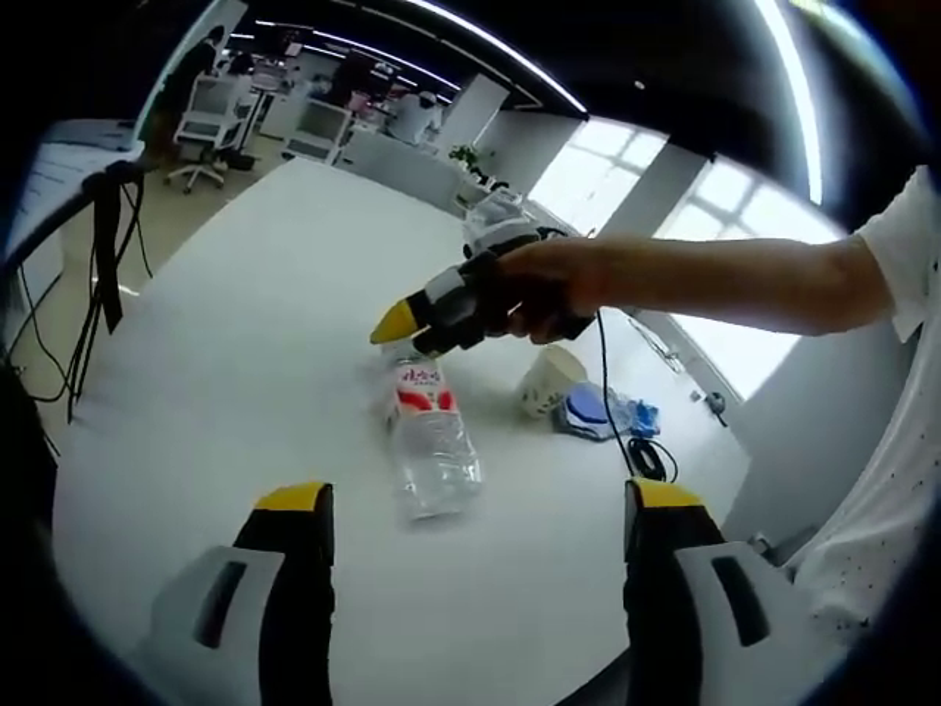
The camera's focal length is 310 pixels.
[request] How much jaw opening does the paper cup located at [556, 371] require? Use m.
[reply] A gripper closing on the paper cup located at [556, 371] needs an opening of about 0.055 meters.
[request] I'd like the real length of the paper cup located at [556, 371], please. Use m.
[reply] The estimate for the length of the paper cup located at [556, 371] is 0.091 meters.
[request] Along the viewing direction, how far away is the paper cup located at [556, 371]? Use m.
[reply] In this image, the depth of the paper cup located at [556, 371] is roughly 0.342 meters.
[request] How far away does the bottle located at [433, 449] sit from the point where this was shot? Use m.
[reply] The depth of the bottle located at [433, 449] is 0.216 meters.
